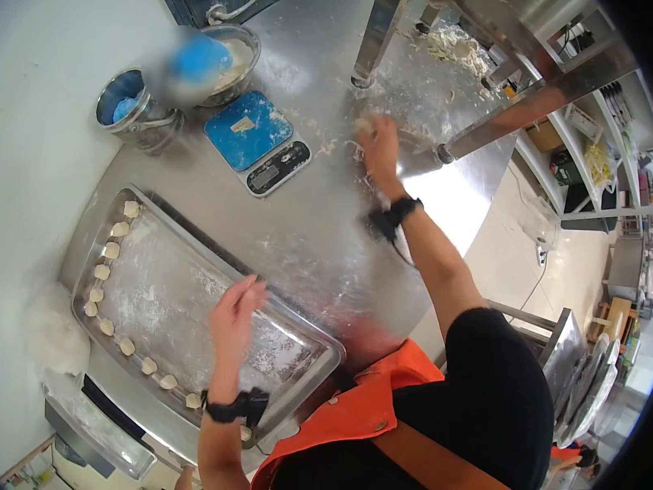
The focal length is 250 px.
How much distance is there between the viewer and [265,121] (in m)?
0.429

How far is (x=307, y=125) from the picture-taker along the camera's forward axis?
0.471 meters

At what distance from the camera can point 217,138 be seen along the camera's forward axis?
1.373 feet

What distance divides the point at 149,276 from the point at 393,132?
22.63 inches

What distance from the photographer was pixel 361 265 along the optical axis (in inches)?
19.48

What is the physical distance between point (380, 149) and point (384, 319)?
0.334m

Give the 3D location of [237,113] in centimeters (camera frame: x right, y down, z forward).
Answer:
(-16.6, -25.8, 42.0)

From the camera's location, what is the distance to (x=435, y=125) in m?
0.503

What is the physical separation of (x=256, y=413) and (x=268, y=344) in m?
0.172

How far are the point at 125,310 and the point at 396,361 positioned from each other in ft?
1.972

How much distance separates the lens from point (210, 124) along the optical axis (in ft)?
1.360

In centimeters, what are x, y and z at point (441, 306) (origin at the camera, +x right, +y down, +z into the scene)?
(16.8, 8.8, 33.1)

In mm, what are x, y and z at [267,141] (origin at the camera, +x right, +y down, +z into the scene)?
(-107, -194, 433)

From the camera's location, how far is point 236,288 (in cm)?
33.4

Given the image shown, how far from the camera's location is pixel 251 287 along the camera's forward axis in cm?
34.8

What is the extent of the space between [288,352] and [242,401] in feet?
0.624

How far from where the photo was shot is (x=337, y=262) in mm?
490

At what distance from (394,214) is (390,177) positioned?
67 mm
